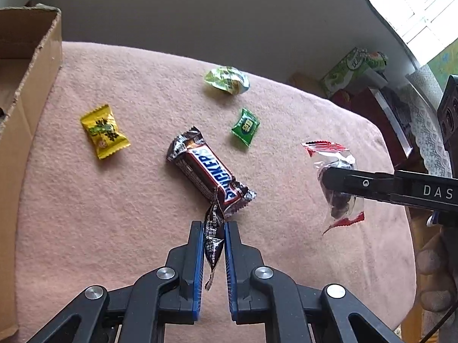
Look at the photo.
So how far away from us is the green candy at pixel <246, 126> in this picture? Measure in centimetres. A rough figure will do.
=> About 24 centimetres.
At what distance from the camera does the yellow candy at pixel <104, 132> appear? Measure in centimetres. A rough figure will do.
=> Its depth is about 17 centimetres.
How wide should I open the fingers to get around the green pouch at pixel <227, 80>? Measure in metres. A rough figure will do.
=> Close to 0.05 metres.
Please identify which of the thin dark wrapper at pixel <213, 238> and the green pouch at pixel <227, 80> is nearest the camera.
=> The thin dark wrapper is closer to the camera.
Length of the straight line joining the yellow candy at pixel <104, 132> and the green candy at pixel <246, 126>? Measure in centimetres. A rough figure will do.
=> Around 14 centimetres, point to point.
